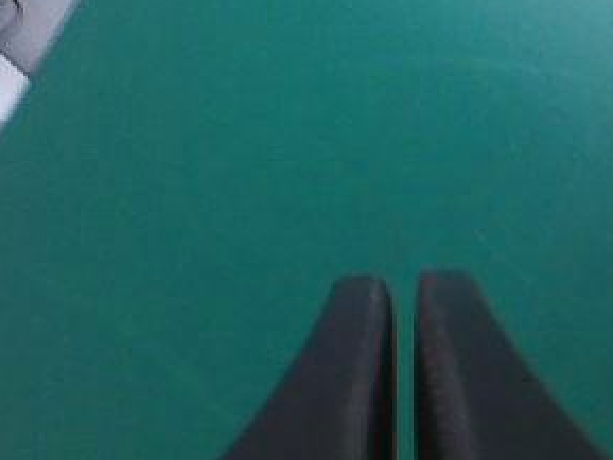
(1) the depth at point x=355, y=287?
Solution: 11.2 cm
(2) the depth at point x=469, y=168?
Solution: 44.0 cm
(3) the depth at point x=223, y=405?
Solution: 50.9 cm
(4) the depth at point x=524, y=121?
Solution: 42.5 cm
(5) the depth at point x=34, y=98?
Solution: 61.8 cm
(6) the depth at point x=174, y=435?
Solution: 52.6 cm
